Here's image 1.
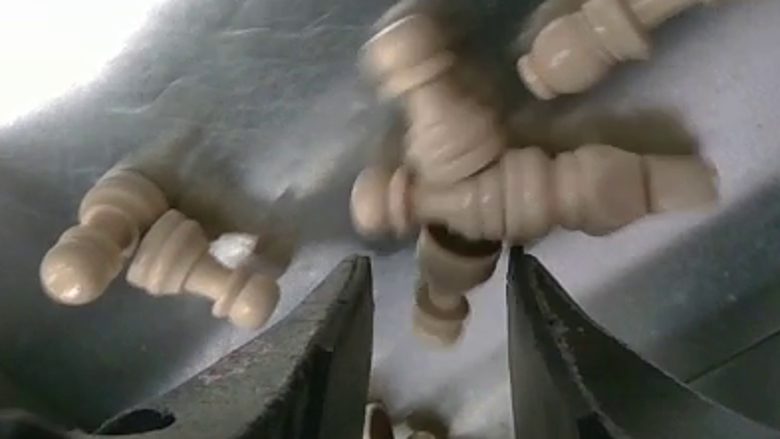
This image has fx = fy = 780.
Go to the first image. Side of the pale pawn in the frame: left.
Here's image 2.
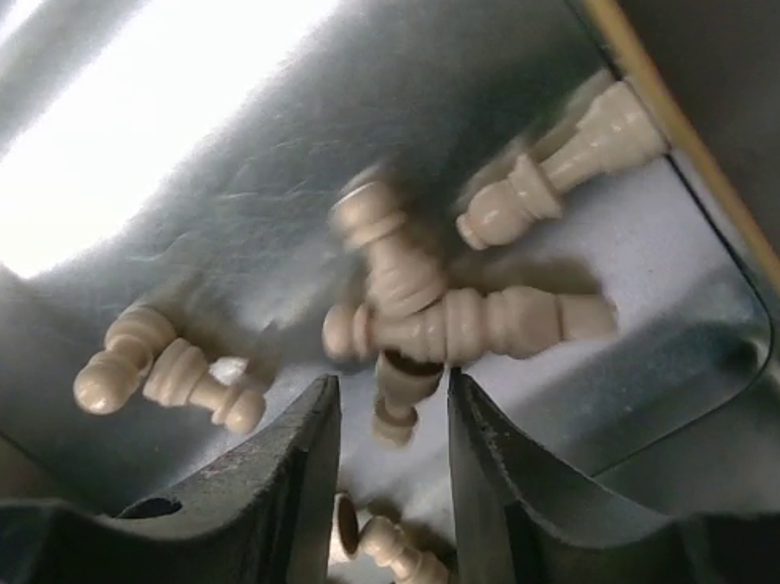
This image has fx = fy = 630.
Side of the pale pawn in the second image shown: left.
